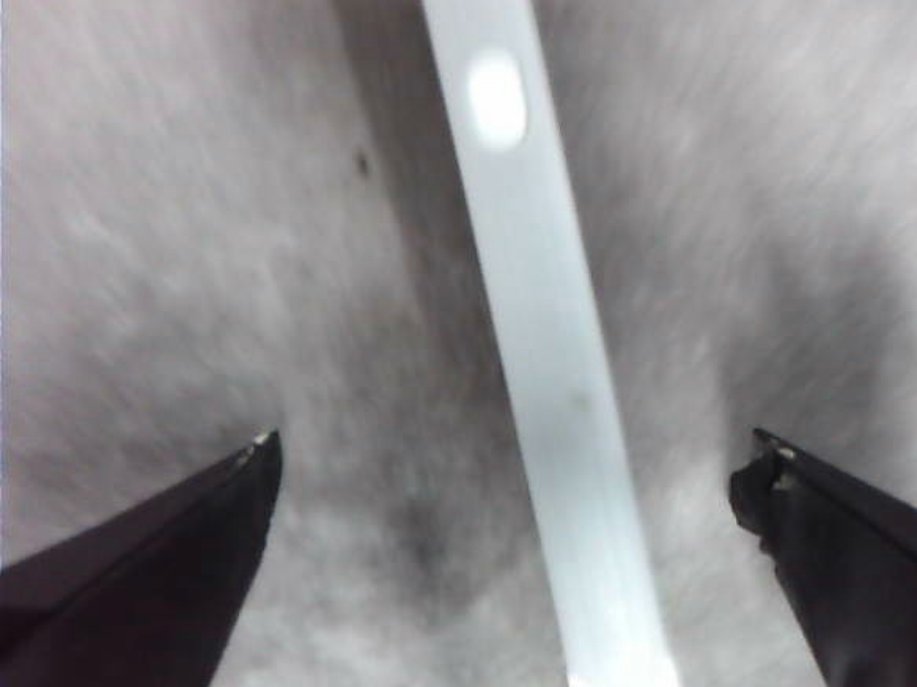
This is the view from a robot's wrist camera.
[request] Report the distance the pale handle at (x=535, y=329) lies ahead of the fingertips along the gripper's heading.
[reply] Around 13 millimeters
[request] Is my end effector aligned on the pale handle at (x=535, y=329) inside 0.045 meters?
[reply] Yes
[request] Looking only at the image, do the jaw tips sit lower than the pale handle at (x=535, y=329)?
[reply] Yes
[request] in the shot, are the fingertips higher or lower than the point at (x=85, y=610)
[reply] Higher
